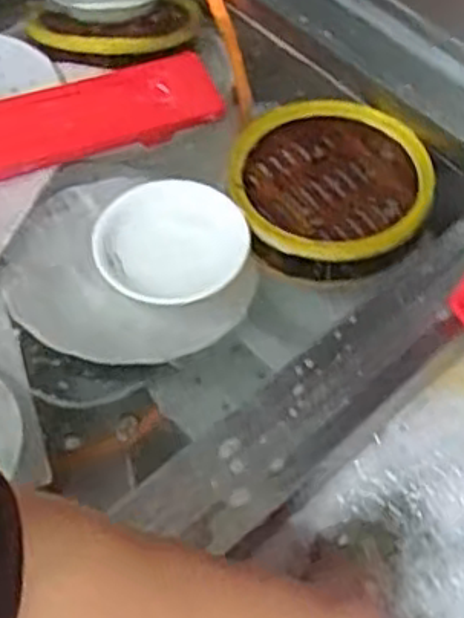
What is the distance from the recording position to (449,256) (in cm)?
62.3

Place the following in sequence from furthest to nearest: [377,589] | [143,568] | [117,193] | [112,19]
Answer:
[112,19] → [117,193] → [377,589] → [143,568]

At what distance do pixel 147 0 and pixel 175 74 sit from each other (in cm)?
14.0

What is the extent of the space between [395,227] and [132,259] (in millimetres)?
200

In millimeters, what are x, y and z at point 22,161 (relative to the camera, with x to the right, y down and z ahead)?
(-167, -119, 719)

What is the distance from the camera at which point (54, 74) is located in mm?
793

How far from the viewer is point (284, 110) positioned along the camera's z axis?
2.462 feet

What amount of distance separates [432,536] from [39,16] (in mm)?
588

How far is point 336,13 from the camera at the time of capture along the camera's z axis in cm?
75.9

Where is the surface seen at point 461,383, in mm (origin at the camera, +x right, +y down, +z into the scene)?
(162, 53, 626)

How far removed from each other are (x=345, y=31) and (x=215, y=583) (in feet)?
1.648

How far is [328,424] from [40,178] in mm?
322

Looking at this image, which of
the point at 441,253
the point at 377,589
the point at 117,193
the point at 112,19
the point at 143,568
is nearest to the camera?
the point at 143,568

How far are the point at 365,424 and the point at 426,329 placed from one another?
7.9cm

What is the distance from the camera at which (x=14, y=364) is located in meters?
0.625

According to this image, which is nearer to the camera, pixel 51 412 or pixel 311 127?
pixel 51 412

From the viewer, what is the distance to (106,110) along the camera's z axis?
2.427ft

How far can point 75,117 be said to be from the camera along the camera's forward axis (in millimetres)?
732

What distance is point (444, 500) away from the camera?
22.97 inches

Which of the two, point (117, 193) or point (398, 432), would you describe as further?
point (117, 193)

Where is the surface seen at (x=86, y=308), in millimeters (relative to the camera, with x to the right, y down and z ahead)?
(-103, -2, 654)

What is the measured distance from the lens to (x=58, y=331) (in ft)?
2.115

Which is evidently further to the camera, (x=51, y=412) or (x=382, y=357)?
(x=51, y=412)
